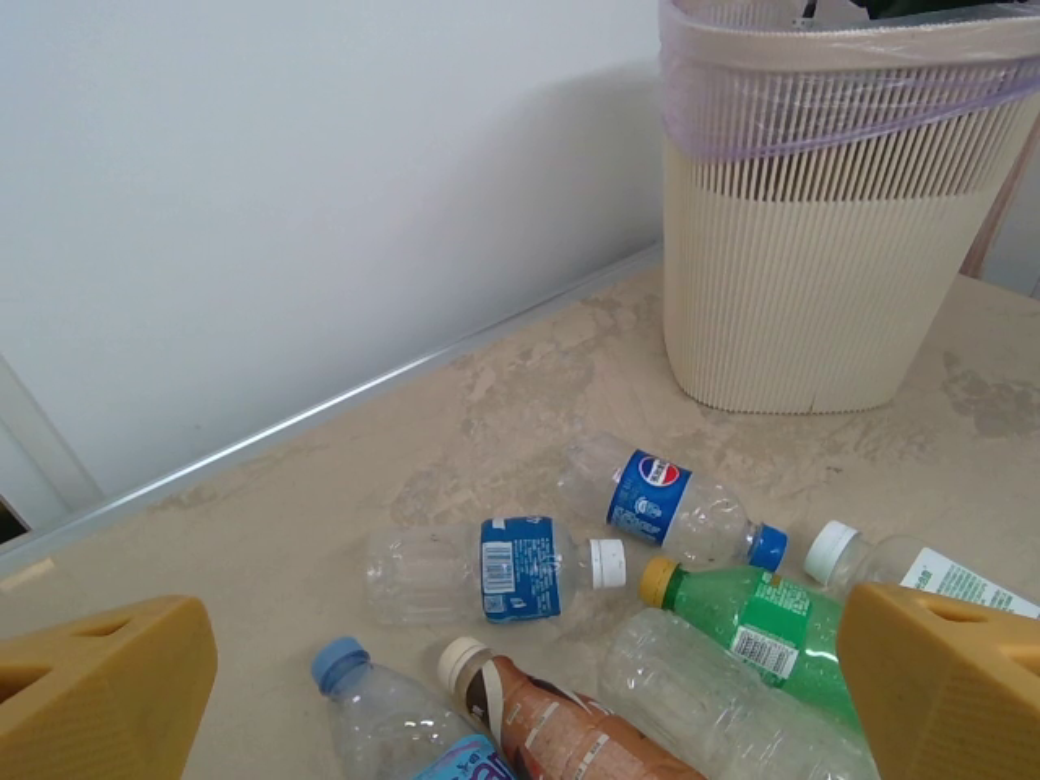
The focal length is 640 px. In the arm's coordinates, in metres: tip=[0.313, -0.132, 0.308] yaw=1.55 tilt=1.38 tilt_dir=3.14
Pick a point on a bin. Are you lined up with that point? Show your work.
Bin: pixel (813, 277)
Spot straight below the gripper: below the image
Offset right in the image ≈ 0.198 m
Offset up in the image ≈ 0.354 m
Image right, in the arm's axes = (cos(yaw), sin(yaw)) = (cos(1.55), sin(1.55)) = (0.021, 1.000)
Image up, in the arm's axes = (-sin(yaw), cos(yaw)) = (-1.000, 0.021)
Move = offset right · image right + offset up · image up = 0.198 · (0.021, 1.000) + 0.354 · (-1.000, 0.021) = (-0.350, 0.205) m
Goal = tip + move = (0.313, -0.132) + (-0.350, 0.205) = (-0.037, 0.073) m
Distance to move = √((-0.350)² + 0.205²) = 0.406 m
Lined up (within 0.02 m)? 0.406 ≥ 0.02, so no
